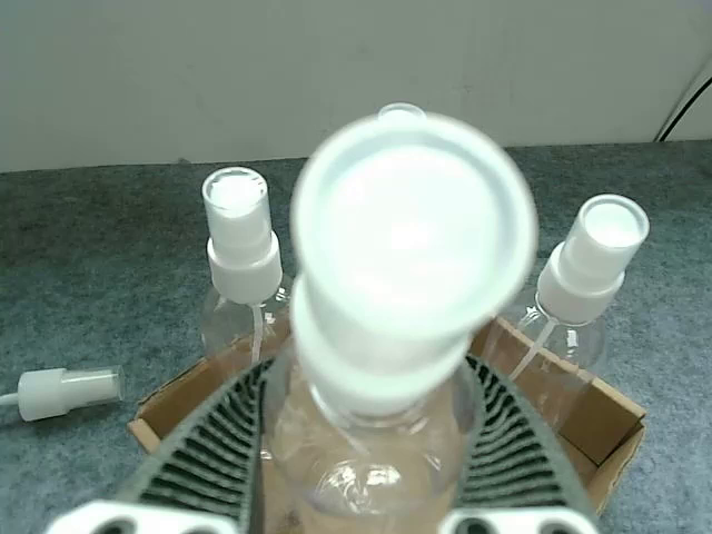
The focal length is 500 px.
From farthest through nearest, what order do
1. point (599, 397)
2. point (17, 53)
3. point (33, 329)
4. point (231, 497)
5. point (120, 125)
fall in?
point (120, 125)
point (17, 53)
point (33, 329)
point (599, 397)
point (231, 497)

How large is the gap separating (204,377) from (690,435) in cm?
24.0

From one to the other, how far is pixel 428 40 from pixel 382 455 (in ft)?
1.10

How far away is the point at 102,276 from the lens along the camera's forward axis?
308mm

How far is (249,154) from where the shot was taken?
400 millimetres

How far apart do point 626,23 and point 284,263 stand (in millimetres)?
312

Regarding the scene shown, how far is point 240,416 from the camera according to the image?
0.322ft

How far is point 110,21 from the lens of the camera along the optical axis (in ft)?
1.04

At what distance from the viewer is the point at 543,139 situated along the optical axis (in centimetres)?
44.1

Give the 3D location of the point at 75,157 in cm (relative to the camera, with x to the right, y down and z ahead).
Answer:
(-22.0, -8.3, 37.8)

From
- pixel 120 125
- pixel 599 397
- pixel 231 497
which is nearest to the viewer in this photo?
pixel 231 497

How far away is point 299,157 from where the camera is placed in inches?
16.15

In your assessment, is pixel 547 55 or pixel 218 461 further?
pixel 547 55

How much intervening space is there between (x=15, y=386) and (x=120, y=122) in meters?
0.20

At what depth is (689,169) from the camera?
42.9 centimetres

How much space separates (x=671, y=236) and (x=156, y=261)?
14.05 inches

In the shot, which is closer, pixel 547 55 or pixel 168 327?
pixel 168 327

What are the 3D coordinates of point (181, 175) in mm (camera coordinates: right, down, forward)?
(-142, -71, 383)

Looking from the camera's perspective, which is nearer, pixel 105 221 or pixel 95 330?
pixel 95 330

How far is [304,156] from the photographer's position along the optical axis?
41.0 cm

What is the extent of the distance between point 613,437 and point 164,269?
26.4 centimetres

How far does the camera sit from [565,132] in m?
0.44

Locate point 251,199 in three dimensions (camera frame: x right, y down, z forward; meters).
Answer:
(-0.033, -0.019, 0.141)
